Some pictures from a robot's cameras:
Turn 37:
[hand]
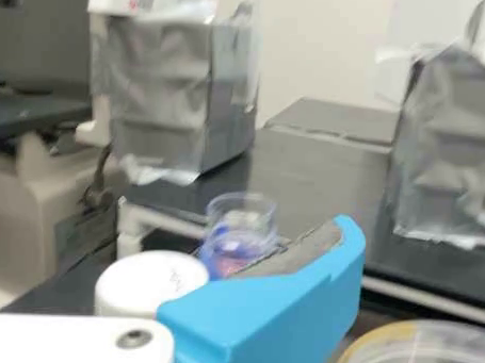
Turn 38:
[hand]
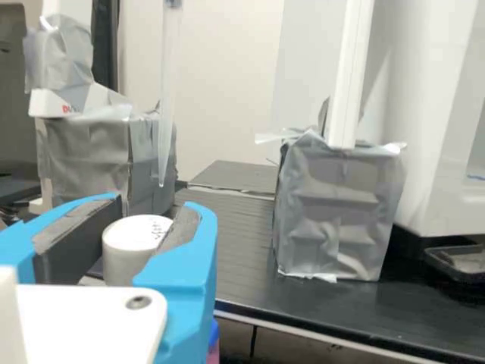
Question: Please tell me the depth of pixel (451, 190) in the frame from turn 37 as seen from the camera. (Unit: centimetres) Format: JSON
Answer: {"result_cm": 28.7}

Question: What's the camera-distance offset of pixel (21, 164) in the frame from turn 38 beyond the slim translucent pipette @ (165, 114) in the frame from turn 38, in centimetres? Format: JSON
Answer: {"result_cm": 19.3}

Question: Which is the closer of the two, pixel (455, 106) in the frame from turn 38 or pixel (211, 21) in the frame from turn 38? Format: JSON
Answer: {"result": "pixel (455, 106) in the frame from turn 38"}

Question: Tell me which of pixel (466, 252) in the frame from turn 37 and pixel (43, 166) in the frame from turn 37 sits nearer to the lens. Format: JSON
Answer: {"result": "pixel (466, 252) in the frame from turn 37"}

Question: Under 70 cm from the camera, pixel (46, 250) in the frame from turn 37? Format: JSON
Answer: {"result": true}

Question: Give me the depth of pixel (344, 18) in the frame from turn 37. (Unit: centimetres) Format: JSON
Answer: {"result_cm": 100.9}

